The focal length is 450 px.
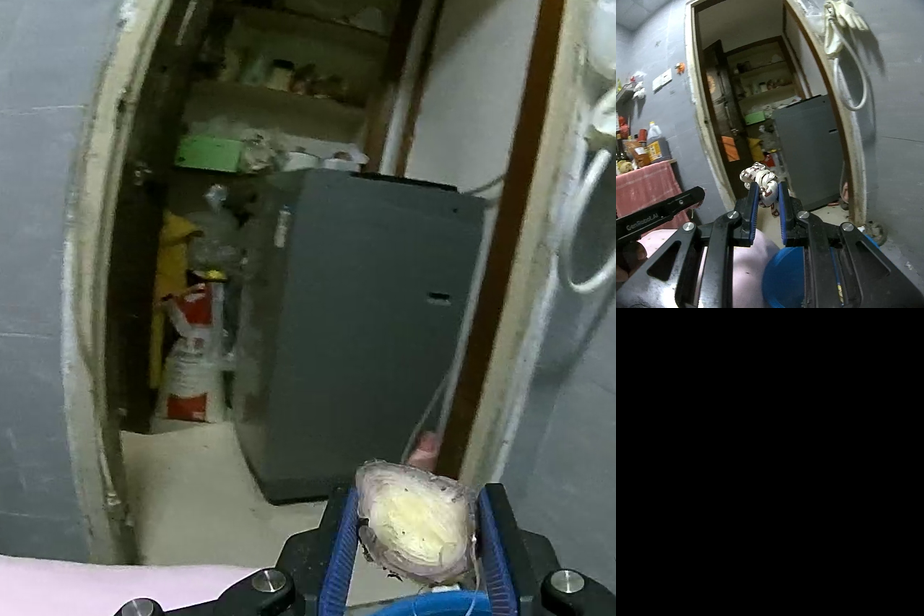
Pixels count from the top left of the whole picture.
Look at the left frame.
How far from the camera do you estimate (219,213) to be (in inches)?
60.75

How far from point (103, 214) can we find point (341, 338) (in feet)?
2.10

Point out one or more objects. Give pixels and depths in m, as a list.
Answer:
- onion scrap (415, 531): 0.095 m

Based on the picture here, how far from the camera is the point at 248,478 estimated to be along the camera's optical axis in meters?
1.23

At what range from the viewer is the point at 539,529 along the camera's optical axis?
72.5 centimetres

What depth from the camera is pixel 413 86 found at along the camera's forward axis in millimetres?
1674

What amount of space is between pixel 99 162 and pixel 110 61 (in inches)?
5.56

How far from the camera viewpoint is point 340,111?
1814 millimetres

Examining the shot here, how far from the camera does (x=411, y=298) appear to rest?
1.07m

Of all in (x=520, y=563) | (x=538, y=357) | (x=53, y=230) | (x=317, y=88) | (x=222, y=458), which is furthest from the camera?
(x=317, y=88)

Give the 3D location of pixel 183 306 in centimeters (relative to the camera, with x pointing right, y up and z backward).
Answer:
(-42.7, 1.6, -148.1)

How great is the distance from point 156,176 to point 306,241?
24.75 inches

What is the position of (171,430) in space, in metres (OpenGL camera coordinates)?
(-0.488, -0.398, -1.453)

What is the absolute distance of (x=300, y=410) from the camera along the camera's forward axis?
3.462ft

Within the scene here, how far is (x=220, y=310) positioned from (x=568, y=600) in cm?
154.3

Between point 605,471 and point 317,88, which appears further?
point 317,88

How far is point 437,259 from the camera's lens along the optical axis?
1072 mm

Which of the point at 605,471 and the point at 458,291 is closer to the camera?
the point at 605,471
